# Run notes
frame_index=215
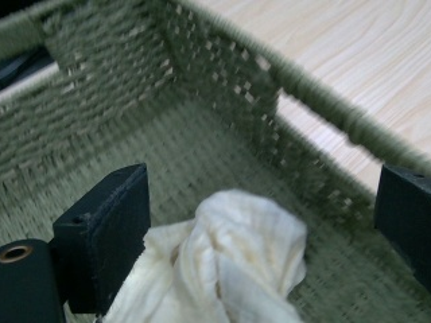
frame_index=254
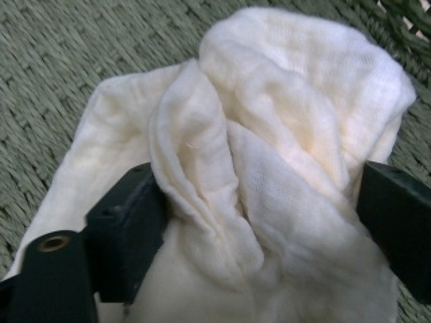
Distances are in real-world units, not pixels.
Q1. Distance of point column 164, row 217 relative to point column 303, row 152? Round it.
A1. 4 centimeters.

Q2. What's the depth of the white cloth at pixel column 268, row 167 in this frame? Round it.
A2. 8 centimeters.

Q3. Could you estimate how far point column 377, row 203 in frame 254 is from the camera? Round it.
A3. 8 centimeters.

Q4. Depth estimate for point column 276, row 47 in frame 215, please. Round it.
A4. 33 centimeters.

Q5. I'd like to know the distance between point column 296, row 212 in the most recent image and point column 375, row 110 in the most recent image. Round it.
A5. 4 centimeters.

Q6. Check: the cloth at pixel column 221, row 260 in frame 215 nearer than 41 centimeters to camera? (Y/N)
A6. Y.

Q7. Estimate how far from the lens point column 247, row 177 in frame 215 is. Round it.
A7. 24 centimeters.

